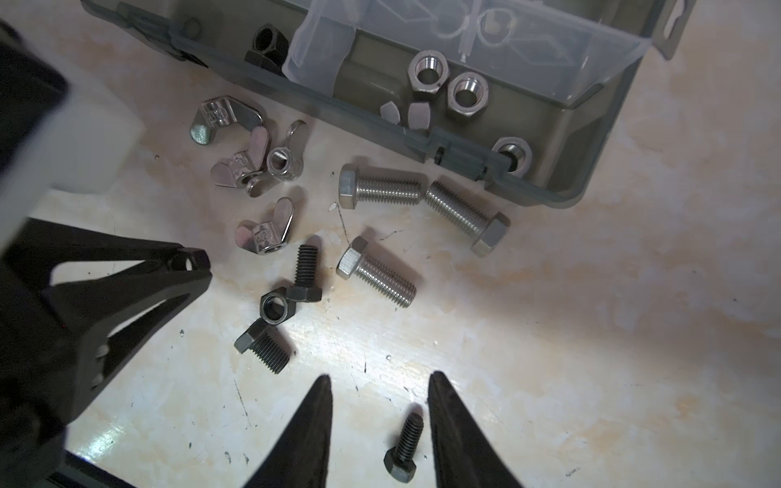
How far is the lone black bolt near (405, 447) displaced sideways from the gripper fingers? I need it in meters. Best guess: 0.013 meters right.
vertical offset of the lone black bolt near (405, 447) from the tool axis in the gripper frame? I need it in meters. Shift 0.097 meters down.
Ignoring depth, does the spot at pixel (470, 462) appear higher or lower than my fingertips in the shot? In the shot, the spot at pixel (470, 462) appears lower than the fingertips.
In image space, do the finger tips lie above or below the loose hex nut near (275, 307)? In the picture, the finger tips are below the loose hex nut near (275, 307).
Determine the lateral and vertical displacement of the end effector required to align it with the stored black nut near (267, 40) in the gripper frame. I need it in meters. You'd move 0.081 meters left and 0.117 meters up.
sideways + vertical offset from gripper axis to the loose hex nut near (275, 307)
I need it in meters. Move the gripper 0.077 meters left and 0.039 meters down.
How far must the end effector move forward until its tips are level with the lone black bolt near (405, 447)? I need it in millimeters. About 35 millimeters, forward only.
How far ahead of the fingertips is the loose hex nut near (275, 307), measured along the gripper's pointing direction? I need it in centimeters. Around 8.8 centimeters to go.
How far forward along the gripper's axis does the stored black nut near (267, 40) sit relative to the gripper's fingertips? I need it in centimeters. Around 16.1 centimeters to go.
